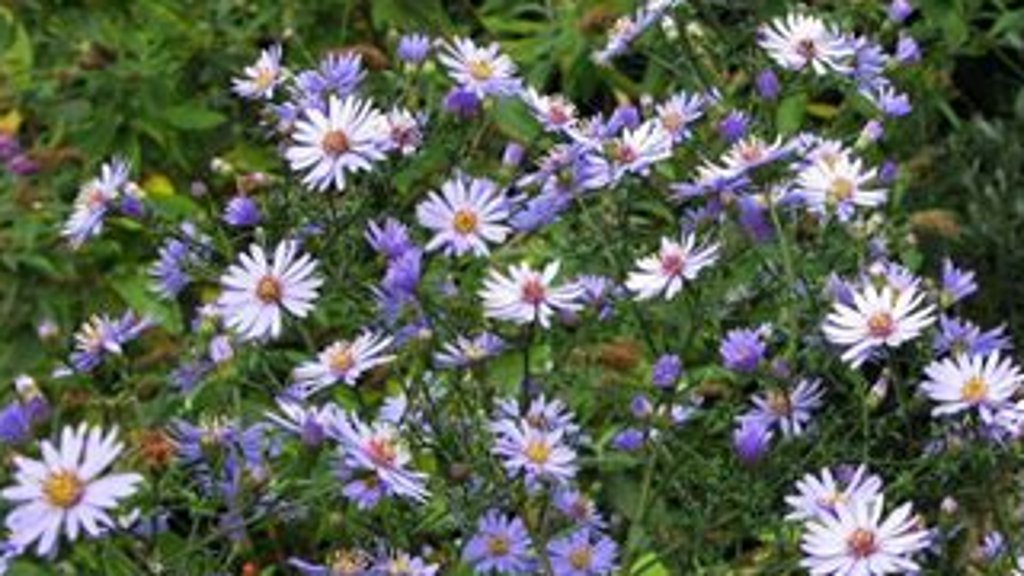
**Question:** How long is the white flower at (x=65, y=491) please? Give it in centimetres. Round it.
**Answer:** Probably 4 cm.

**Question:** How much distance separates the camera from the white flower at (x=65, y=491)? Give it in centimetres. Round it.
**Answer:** 65 cm.

